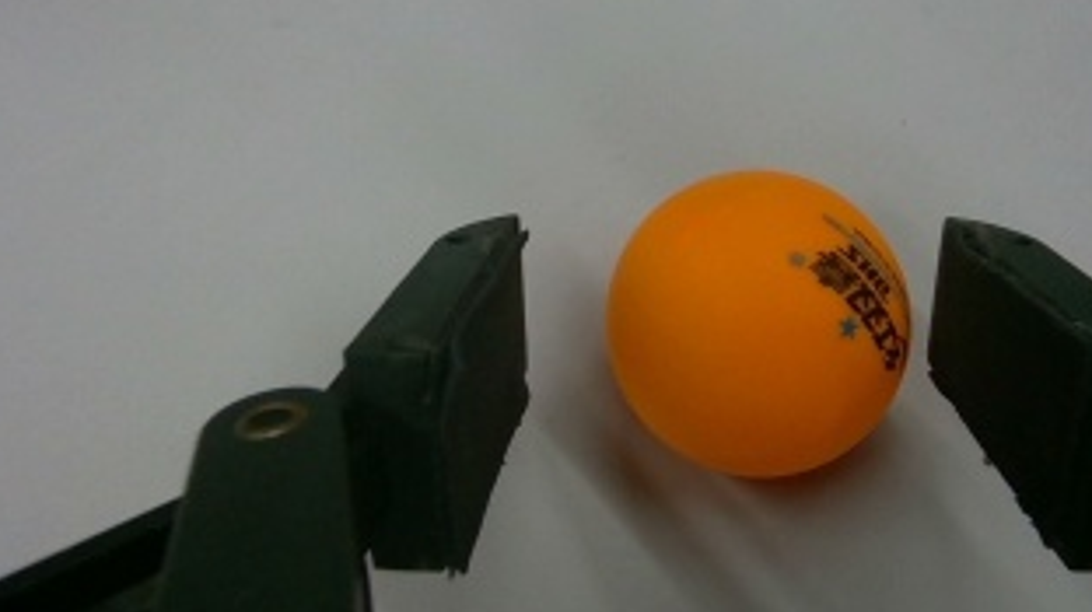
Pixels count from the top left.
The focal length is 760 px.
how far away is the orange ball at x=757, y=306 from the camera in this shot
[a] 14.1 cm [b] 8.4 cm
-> b
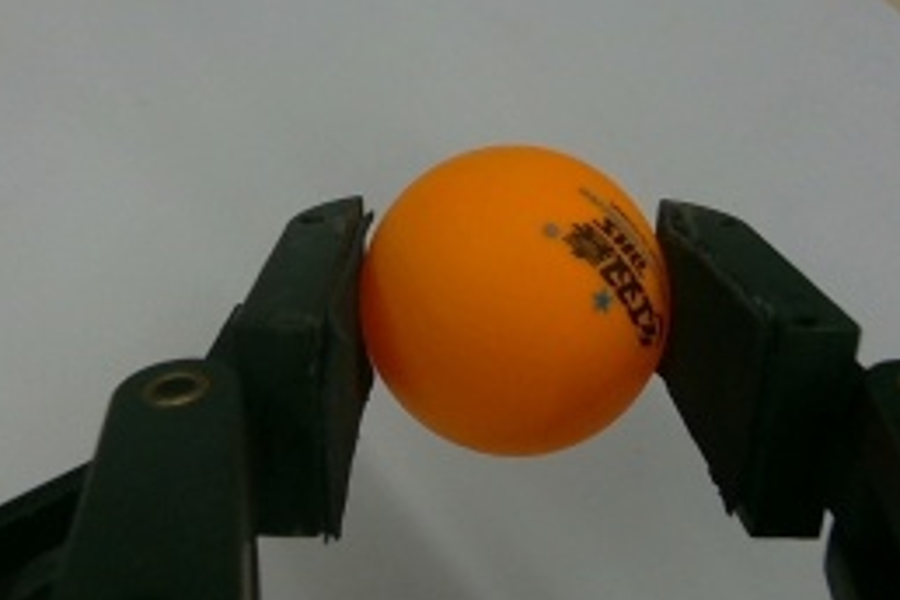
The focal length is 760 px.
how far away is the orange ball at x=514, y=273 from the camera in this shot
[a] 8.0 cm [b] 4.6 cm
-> a
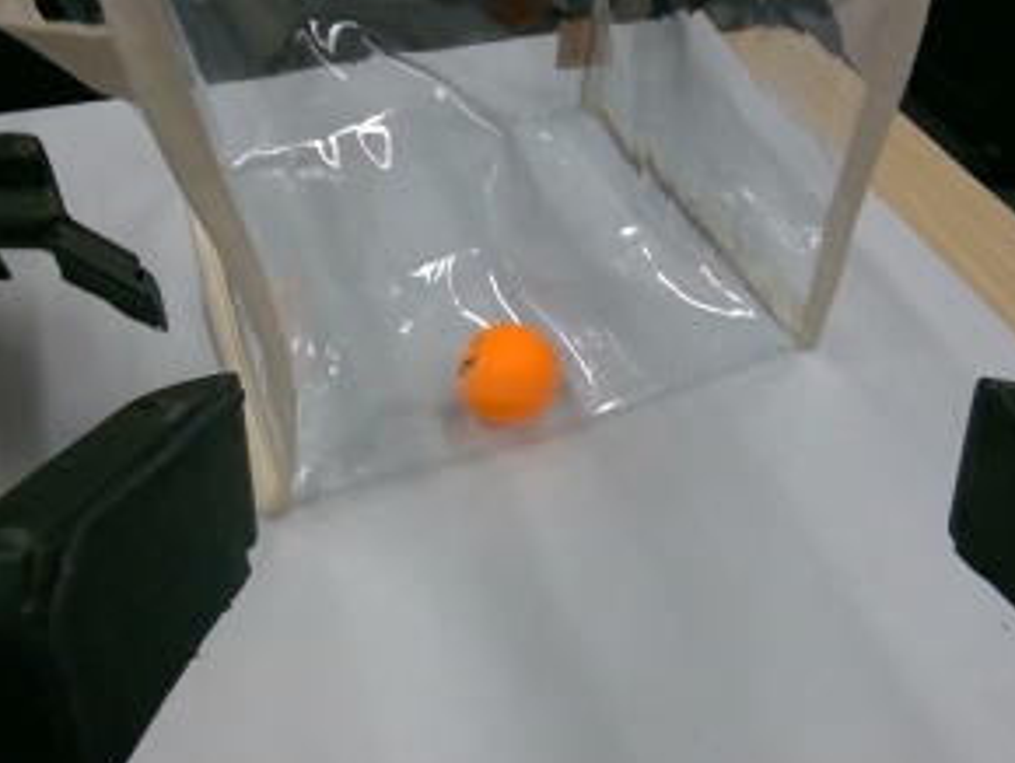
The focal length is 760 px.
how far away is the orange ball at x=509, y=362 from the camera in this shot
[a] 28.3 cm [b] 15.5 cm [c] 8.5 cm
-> a
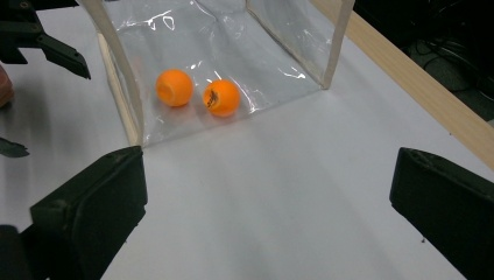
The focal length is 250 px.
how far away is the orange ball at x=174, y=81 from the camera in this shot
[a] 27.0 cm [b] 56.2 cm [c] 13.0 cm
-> a
